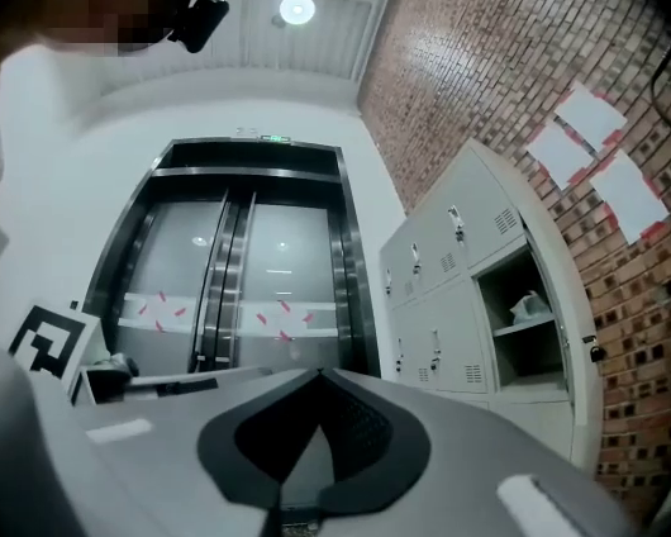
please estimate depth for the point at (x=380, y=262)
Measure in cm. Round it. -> 129
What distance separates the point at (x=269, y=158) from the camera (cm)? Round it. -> 180
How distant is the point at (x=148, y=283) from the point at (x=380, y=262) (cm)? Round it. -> 168
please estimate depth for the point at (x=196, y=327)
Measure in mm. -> 962
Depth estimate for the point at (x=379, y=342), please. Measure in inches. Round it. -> 42
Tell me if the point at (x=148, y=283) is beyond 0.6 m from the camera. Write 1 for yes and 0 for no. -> 1
